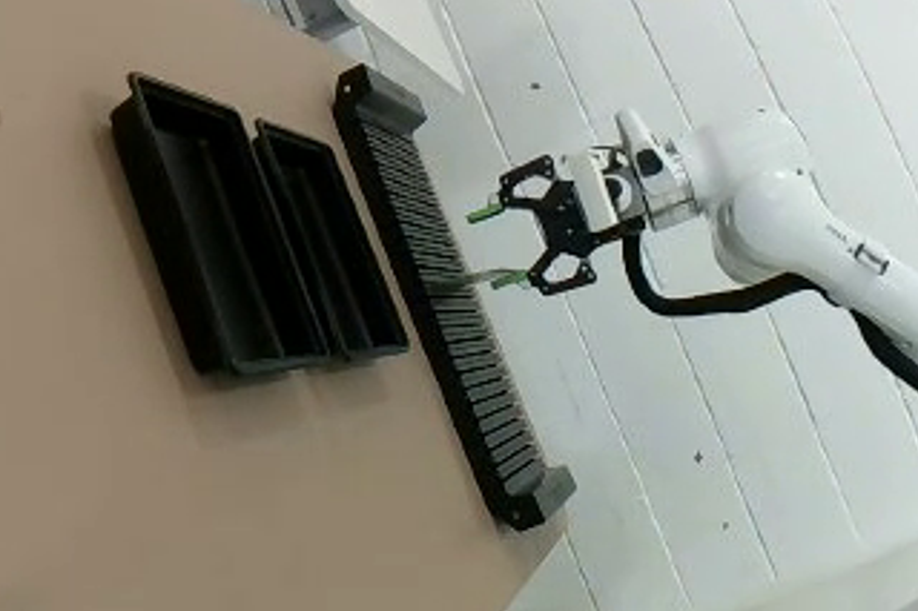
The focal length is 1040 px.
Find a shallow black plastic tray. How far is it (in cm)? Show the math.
Position in the image: (322, 222)
Opposite edges: (285, 130), (375, 357)
Apparent size = √((375 − 285)² + (357 − 130)²) = 244 px
Actual size ≈ 18.7 cm
Distance from the camera = focal length × actual size ÷ apparent size = 1040 × 18.7 ÷ 244 = 79.7 cm
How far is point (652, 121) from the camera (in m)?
2.127
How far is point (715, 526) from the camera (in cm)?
210.0
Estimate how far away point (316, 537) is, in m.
0.629
